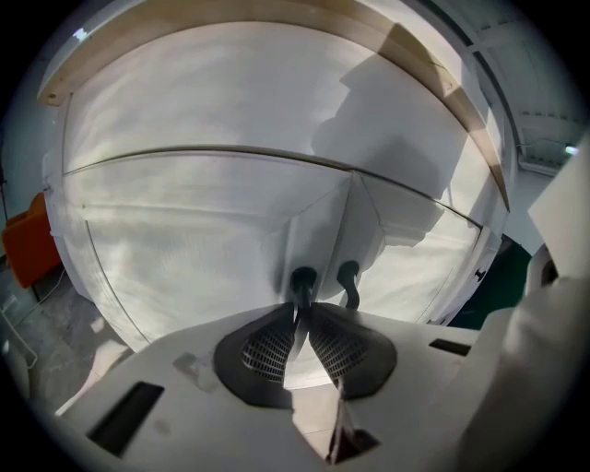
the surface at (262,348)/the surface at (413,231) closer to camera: surface at (262,348)
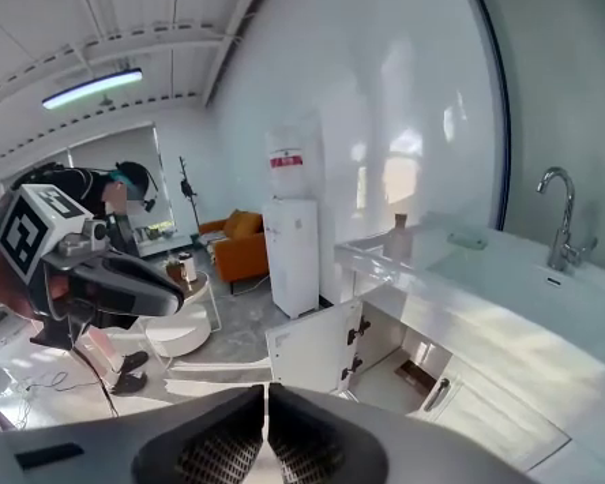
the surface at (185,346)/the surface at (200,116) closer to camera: surface at (185,346)
